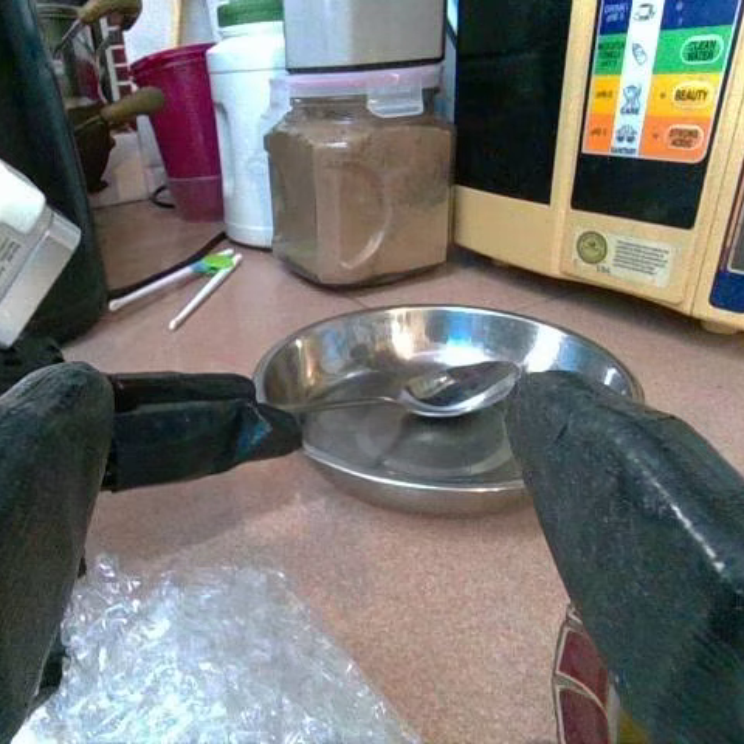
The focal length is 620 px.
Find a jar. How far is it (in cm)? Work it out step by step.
Position in the image: (363, 148)
Edge pixels: (354, 74), (368, 283)
Size in the image = √((368 − 354)² + (283 − 74)²) = 209 px
Real size ≈ 13.5 cm
Distance = focal length × real size / size in the image = 620 × 13.5 / 209 = 40.0 cm
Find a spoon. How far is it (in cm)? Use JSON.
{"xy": [451, 391], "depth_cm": 29.0}
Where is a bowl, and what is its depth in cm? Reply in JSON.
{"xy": [386, 456], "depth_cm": 27.0}
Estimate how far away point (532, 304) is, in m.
0.405
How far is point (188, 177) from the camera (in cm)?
63.6
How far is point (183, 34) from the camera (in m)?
0.742
